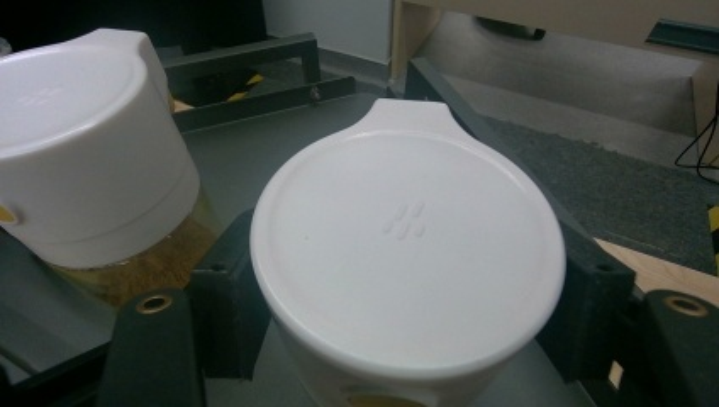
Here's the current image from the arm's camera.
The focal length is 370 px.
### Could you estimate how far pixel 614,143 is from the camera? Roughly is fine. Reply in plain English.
Seen from the camera, pixel 614,143 lies at a depth of 1.4 m.

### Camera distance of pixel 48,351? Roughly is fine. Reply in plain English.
Looking through the camera, pixel 48,351 is about 0.2 m away.

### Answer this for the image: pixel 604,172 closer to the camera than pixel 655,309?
No.

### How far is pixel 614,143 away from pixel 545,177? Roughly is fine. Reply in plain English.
The direct distance between pixel 614,143 and pixel 545,177 works out to 0.4 m.

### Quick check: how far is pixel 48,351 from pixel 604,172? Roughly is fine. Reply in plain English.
The vector from pixel 48,351 to pixel 604,172 has a length of 1.5 m.

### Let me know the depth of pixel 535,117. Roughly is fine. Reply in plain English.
In camera coordinates, pixel 535,117 has a depth of 1.5 m.

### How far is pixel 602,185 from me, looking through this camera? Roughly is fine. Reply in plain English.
In camera coordinates, pixel 602,185 has a depth of 1.3 m.

